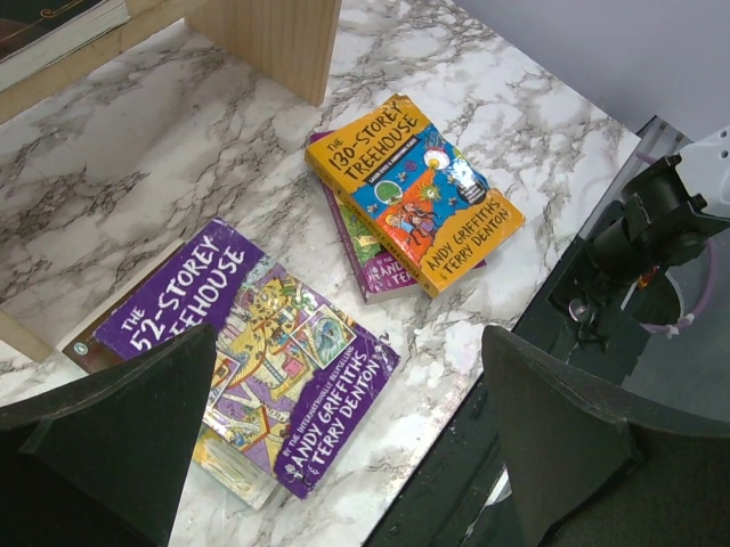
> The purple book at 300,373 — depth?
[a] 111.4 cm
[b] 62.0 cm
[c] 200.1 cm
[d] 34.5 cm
[d]
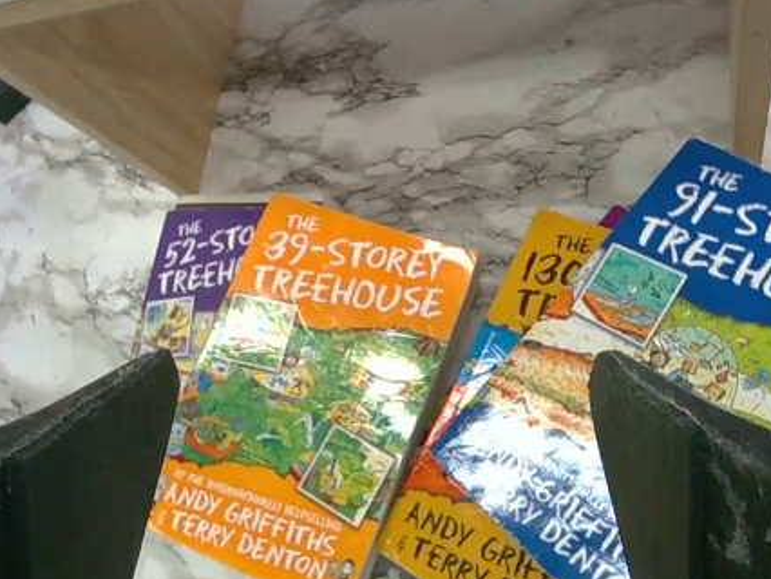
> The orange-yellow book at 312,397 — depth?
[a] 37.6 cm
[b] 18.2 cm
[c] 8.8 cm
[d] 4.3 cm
[a]
